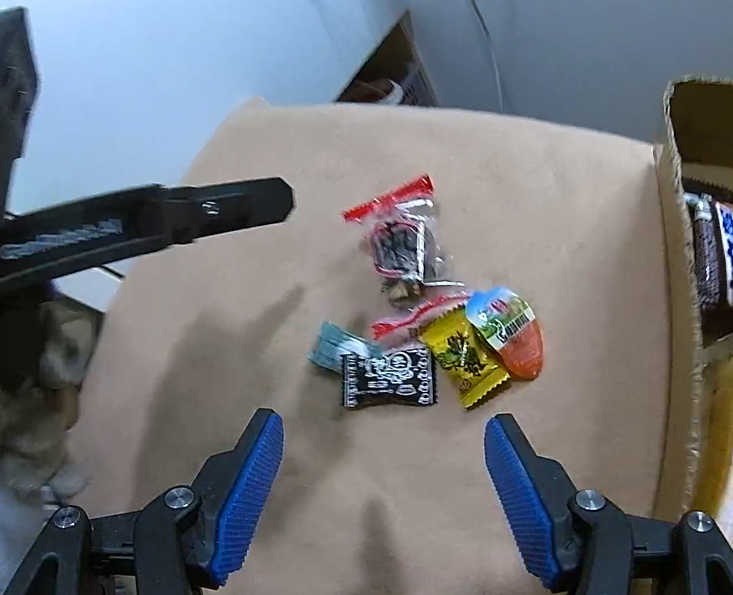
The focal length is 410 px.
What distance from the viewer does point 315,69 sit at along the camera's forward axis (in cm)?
49.3

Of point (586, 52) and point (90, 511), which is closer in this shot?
point (90, 511)

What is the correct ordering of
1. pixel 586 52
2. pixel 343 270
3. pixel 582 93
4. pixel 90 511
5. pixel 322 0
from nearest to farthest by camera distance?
pixel 343 270 < pixel 90 511 < pixel 322 0 < pixel 586 52 < pixel 582 93

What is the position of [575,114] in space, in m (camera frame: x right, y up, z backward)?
(0.382, 0.344, -0.621)

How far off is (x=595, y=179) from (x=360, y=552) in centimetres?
24.4

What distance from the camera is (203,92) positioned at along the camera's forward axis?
373 millimetres

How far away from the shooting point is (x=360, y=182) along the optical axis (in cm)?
27.2

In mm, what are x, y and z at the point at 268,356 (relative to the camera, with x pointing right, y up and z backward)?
(-62, -37, -249)

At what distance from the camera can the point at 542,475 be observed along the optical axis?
81 millimetres

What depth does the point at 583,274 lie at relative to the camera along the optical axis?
18.7 cm

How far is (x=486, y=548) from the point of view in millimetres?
156

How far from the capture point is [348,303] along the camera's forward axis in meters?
0.239

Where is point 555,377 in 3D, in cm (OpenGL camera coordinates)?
(9.0, -3.8, -17.5)

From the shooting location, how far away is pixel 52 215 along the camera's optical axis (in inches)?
3.09

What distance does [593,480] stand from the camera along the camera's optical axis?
149 millimetres

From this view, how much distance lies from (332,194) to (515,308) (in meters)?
0.156

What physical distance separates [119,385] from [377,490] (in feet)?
0.846

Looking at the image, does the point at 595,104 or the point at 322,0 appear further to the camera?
the point at 595,104

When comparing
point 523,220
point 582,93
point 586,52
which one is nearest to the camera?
point 523,220

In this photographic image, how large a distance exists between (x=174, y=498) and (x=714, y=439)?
0.189m

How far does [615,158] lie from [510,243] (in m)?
0.091

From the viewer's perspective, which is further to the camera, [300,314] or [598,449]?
[300,314]

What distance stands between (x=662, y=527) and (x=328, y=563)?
0.175 m
